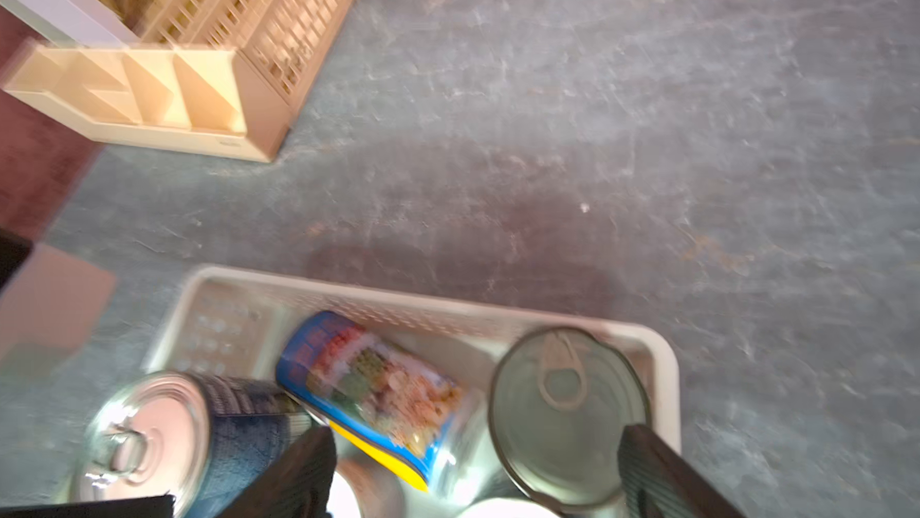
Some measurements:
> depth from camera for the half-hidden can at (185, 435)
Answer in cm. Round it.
roughly 19 cm
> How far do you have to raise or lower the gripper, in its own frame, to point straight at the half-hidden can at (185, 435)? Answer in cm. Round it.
8 cm down
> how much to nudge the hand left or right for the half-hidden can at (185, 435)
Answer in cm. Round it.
16 cm to the left
